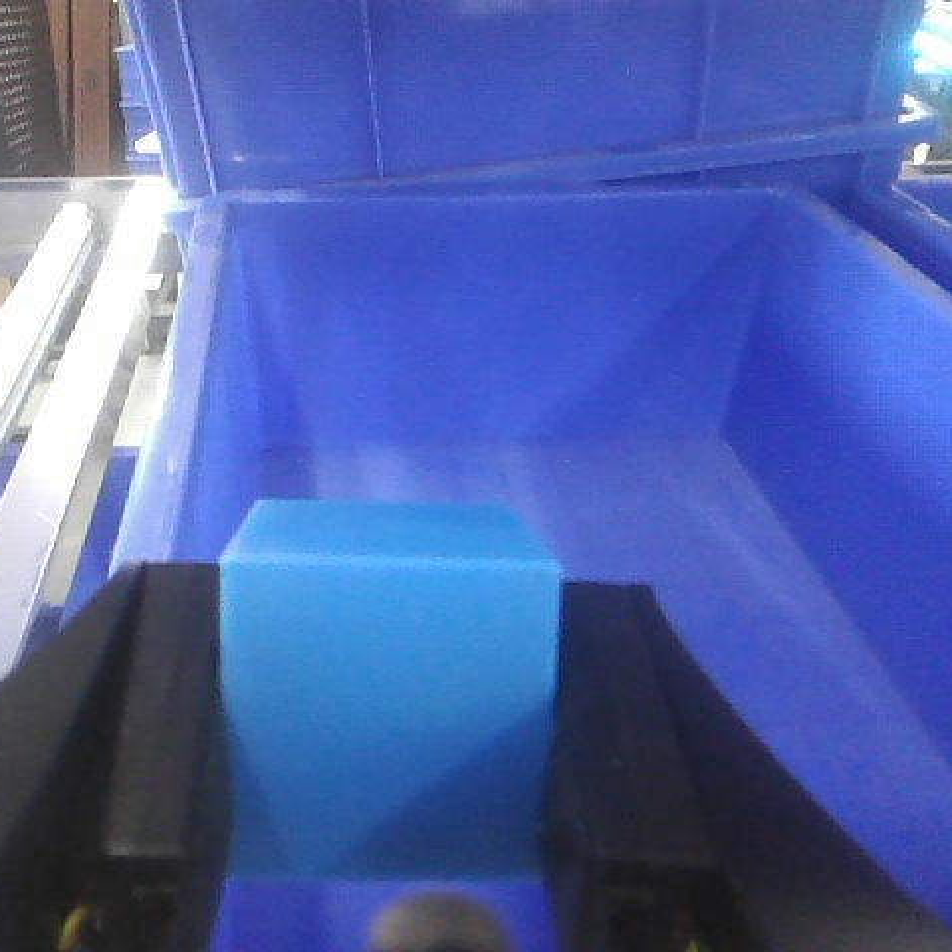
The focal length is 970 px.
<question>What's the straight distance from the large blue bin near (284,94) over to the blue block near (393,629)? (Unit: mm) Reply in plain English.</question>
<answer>The distance is about 516 mm.</answer>
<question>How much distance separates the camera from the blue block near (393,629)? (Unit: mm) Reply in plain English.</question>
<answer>It's roughly 97 mm from the lens.</answer>
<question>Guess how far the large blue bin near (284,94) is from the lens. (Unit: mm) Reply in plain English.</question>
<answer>Approximately 564 mm.</answer>
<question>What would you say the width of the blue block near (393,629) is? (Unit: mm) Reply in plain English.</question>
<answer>Probably around 33 mm.</answer>
